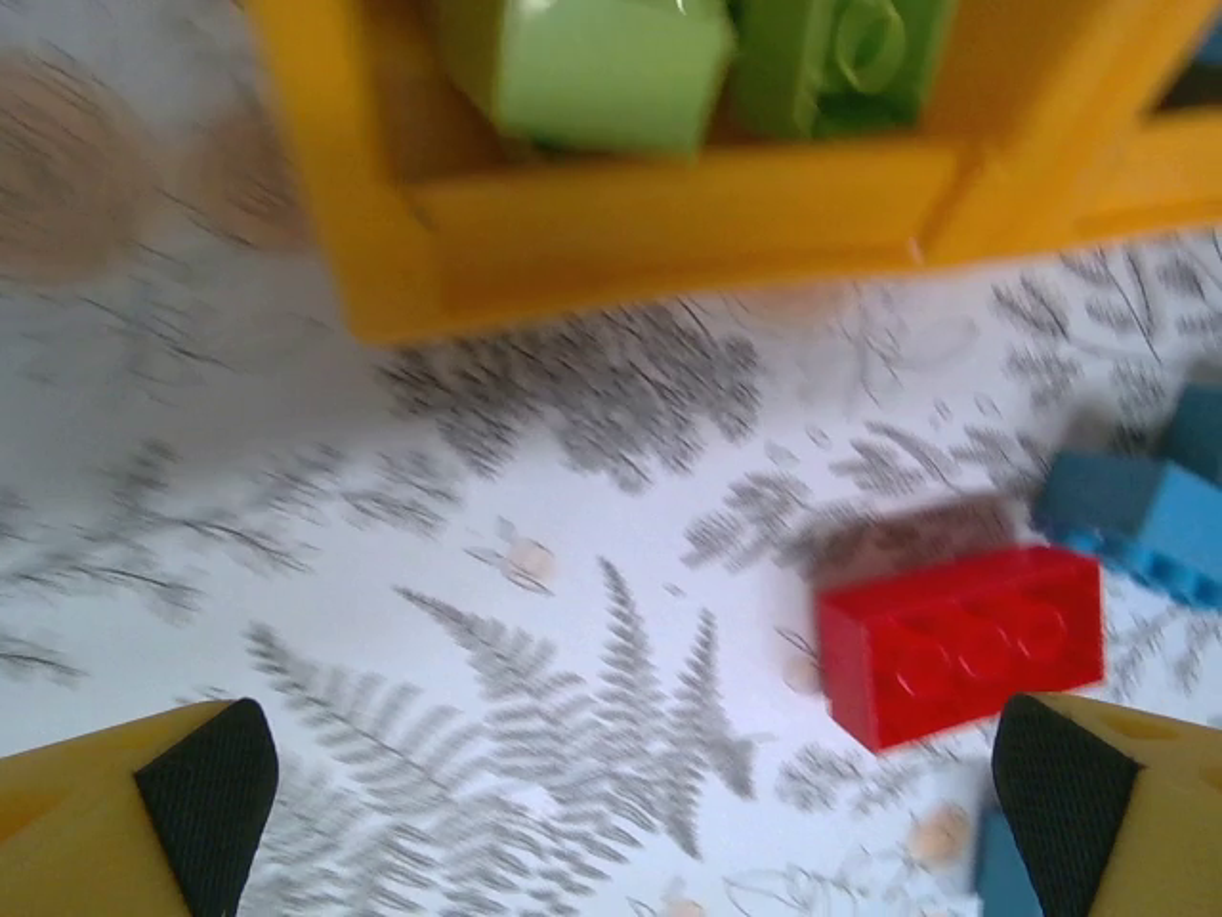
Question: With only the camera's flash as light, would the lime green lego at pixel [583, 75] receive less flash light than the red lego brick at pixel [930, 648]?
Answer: no

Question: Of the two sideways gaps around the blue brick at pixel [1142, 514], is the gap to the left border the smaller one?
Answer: no

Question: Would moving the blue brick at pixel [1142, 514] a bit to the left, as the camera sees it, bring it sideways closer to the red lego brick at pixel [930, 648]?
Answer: yes

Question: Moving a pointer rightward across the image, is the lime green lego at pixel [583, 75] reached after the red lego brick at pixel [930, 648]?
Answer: no

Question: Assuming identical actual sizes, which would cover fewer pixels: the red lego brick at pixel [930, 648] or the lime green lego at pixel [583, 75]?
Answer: the red lego brick

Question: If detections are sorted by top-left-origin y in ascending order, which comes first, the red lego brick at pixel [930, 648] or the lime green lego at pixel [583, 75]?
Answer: the lime green lego

